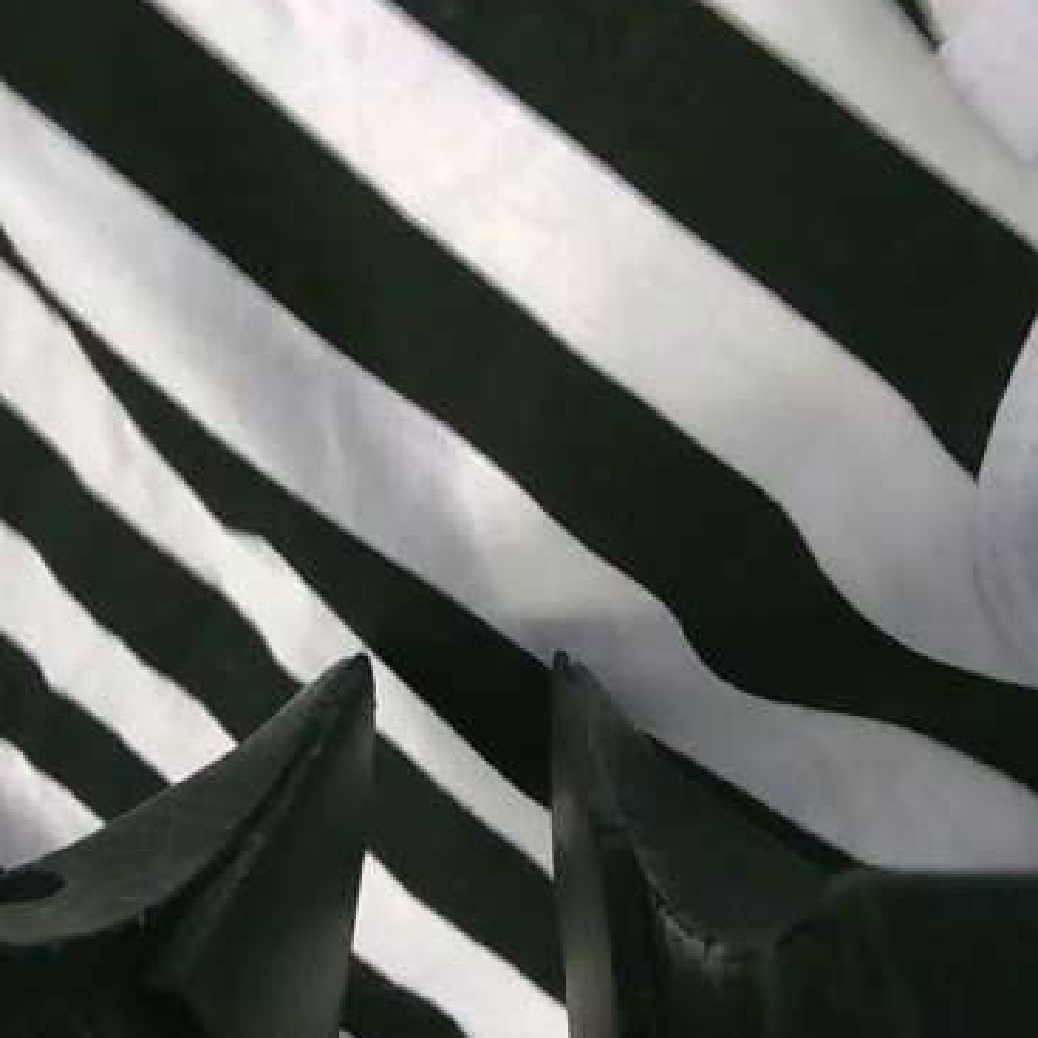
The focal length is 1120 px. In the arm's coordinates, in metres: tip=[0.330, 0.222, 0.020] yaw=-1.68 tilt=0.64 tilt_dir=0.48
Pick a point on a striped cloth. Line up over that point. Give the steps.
Striped cloth: at (140, 301)
Going straight down, the gripper lands at: (472, 675)
Gap right in the picture ~ -0.051 m
Gap up in the picture ~ 0.048 m
Picture right, in the arm's axes = (cos(yaw), sin(yaw)) = (cos(-1.68), sin(-1.68)) = (-0.109, -0.994)
Picture up, in the arm's axes = (-sin(yaw), cos(yaw)) = (0.994, -0.109)
Move = gap right * picture right + gap up * picture up = -0.051 * (-0.109, -0.994) + 0.048 * (0.994, -0.109) = (0.053, 0.045) m
New position = tip + move = (0.330, 0.222) + (0.053, 0.045) = (0.383, 0.267) m
Length of the move = sqrt(0.053**2 + 0.045**2) = 0.070 m
Already lined up (within 0.02 m)? 0.070 >= 0.02, so no
